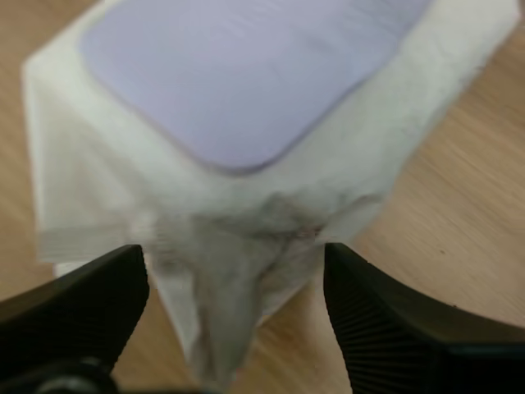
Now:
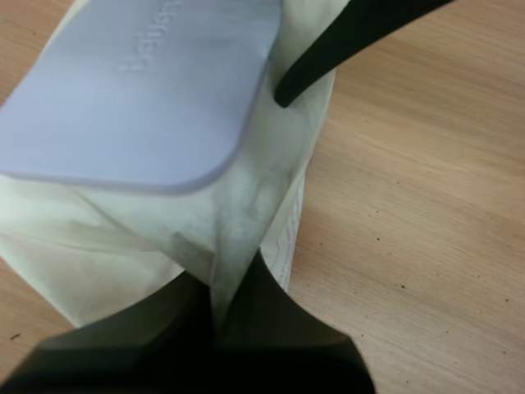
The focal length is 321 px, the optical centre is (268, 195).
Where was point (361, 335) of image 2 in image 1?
hidden
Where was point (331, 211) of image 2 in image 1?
[402, 210]
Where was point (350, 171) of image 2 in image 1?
[430, 175]
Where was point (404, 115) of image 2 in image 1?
[499, 135]
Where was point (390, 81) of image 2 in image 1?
[494, 96]
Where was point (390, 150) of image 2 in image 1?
[476, 166]
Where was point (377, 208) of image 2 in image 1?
[448, 221]
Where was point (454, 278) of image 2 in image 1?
[511, 315]
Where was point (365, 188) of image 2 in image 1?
[441, 197]
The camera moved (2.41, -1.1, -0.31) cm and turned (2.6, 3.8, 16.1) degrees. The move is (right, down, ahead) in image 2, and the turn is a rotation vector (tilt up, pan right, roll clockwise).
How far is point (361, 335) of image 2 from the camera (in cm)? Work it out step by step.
In image 1: hidden, so can't triangulate
Depth ≈ 14.6 cm
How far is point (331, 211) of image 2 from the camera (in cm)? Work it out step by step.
In image 1: (402, 210)
Lens distortion: small
With the camera's turn undone = (402, 210) rotated by (-2.6, -3.8, -16.1) degrees = (379, 190)
Disparity in x = 379 - 331 = 48 px
Pixels from centre = 379 - 268 = 111 px
Depth = (focal length × move right - pixels from centre × move ahead) / disparity = (321 × 2.41 - 111 × (-0.31)) / 48 = (773.61 - (-34.41)) / 48 = 808.02 / 48 = 16.8 cm
